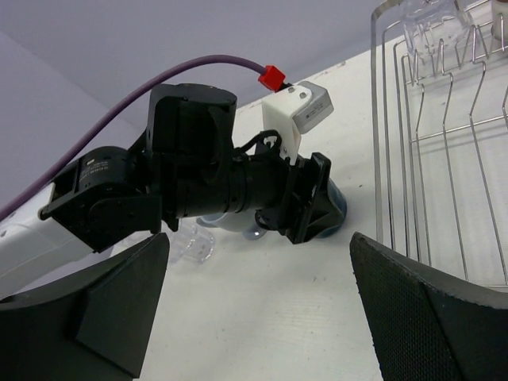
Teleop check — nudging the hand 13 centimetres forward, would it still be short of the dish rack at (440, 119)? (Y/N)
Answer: Y
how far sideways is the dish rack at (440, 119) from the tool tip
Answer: right 24.3 centimetres
